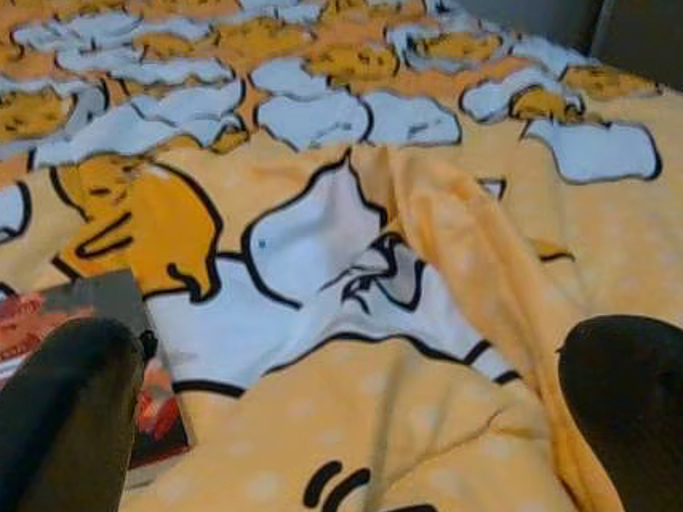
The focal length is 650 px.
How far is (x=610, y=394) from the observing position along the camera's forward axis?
9.2cm

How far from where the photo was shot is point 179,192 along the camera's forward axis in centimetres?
41.1

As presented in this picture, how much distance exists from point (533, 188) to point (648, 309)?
134 millimetres

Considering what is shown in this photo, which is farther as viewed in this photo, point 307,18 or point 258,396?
point 307,18

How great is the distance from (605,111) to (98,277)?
47.6cm

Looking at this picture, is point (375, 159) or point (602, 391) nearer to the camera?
point (602, 391)

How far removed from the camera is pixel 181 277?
1.130ft

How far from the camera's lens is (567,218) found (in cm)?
43.5

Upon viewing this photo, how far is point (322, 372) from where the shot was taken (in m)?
0.250

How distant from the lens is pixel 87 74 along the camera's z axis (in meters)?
0.675

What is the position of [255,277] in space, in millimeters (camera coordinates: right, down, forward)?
(-47, 12, 348)

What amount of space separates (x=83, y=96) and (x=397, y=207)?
39.8 cm

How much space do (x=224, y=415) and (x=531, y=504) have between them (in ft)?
0.414

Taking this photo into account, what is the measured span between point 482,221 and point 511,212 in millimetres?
116

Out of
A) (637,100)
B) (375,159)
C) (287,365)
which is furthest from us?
(637,100)

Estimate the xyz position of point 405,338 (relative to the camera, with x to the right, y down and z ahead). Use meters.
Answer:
(0.025, 0.033, 0.260)

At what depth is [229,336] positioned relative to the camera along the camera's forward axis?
1.020 ft

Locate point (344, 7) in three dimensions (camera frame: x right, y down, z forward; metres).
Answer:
(0.003, -0.346, 0.918)

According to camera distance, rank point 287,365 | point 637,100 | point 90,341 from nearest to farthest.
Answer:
point 90,341 < point 287,365 < point 637,100

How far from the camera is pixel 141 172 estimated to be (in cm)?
47.5

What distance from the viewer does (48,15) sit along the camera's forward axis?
2.844 feet

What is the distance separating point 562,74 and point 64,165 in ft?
1.680
